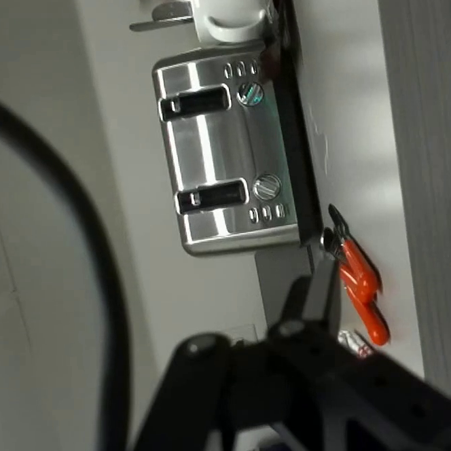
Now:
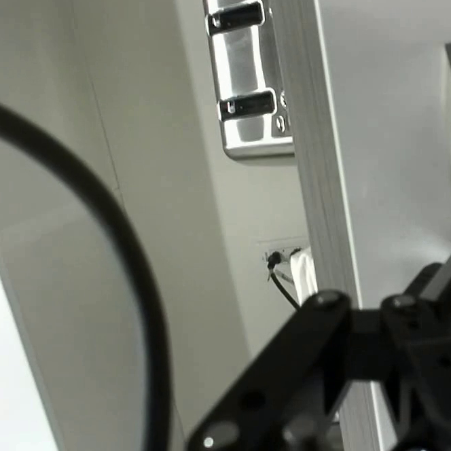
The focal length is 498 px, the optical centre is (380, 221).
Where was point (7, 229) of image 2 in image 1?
out of view
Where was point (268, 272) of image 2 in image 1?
hidden
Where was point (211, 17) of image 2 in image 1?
[167, 100]
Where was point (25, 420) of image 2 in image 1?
out of view
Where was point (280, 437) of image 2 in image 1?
on the gripper
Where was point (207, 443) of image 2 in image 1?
on the gripper
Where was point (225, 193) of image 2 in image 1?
[151, 286]
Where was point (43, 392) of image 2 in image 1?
out of view
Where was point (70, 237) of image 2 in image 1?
out of view
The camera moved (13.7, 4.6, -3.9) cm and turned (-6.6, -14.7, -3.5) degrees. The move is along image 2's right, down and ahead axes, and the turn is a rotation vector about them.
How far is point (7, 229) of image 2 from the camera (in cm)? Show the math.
Match in image 1: out of view, so can't triangulate
Depth by eye ≈ 71.0 cm
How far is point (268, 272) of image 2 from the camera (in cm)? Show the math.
Match in image 1: hidden, so can't triangulate
Depth by eye ≈ 100.1 cm
